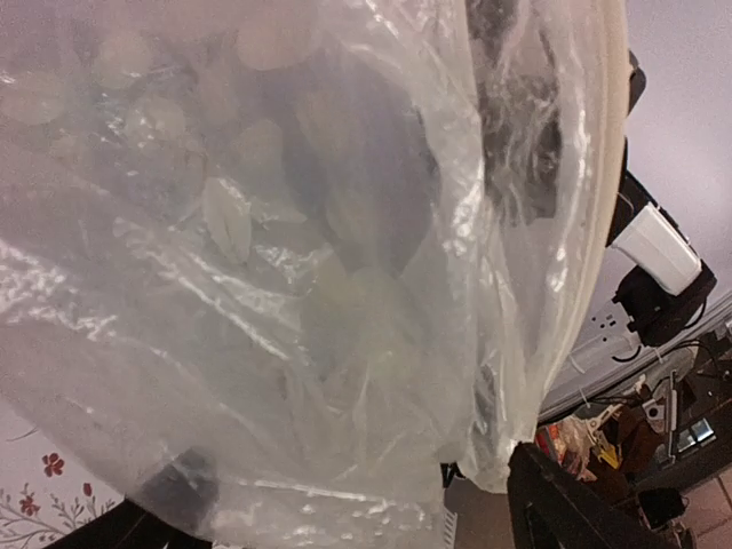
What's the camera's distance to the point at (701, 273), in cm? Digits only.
33.3
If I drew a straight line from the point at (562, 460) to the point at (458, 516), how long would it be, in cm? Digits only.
41.3
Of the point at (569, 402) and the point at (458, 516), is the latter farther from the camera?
No
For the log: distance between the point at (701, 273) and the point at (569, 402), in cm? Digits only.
44.3
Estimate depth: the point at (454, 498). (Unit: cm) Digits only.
50.6
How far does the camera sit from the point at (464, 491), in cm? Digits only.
53.7
